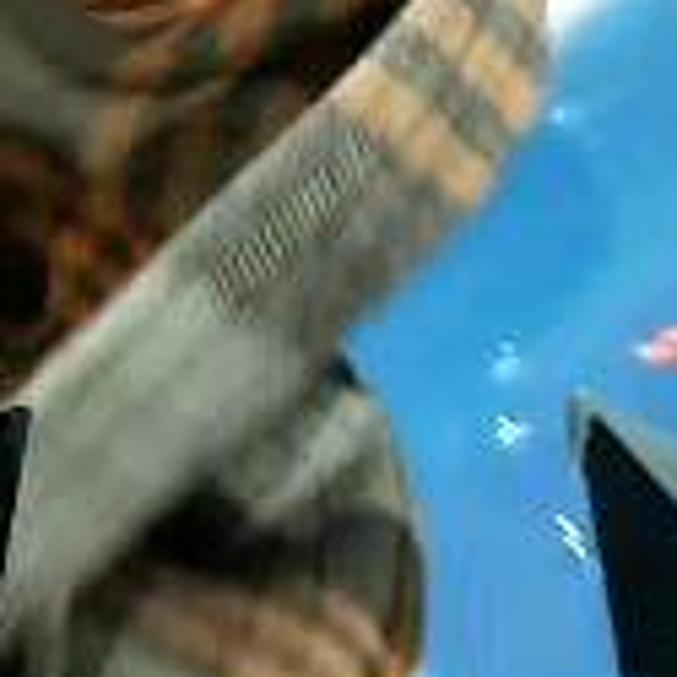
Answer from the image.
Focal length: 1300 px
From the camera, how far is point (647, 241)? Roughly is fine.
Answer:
From the viewpoint of this photo, point (647, 241) is 305 mm away.
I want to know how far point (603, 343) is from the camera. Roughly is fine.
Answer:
The distance between the lens and point (603, 343) is 307 mm.
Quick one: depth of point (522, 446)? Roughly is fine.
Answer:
The estimated depth of point (522, 446) from the camera is 309 mm.
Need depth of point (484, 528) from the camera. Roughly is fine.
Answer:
Along the camera's viewing axis, point (484, 528) is 308 mm out.
